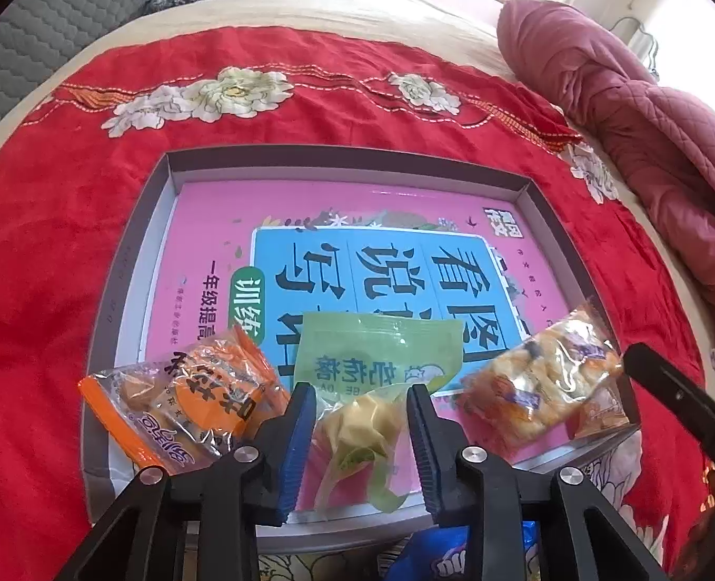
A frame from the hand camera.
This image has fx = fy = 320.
Which of these two is further from the camera: the green snack packet @ x=376, y=359, the blue packet @ x=450, y=575?
1: the blue packet
2: the green snack packet
2
Tell me the distance between the camera and the grey tray @ x=129, y=259.
1: 38.7 cm
2: 23.9 cm
3: 14.8 cm
3
Which is farther out, the spot at pixel x=328, y=40 or the spot at pixel x=169, y=438?
1: the spot at pixel x=169, y=438
2: the spot at pixel x=328, y=40
2
How long would a straight line from the blue packet @ x=450, y=575 to the grey tray @ x=129, y=259 be?
1: 11.5 cm
2: 37.4 cm
3: 6.4 cm
4: 20.7 cm
4
From this vantage point, how far off is the orange packet @ x=197, y=401?
1: 5.5 cm
2: 18.4 cm
3: 10.0 cm
3
Verify: the spot at pixel x=310, y=374 has smaller depth from the camera than the spot at pixel x=141, y=409.
1: No
2: Yes
1
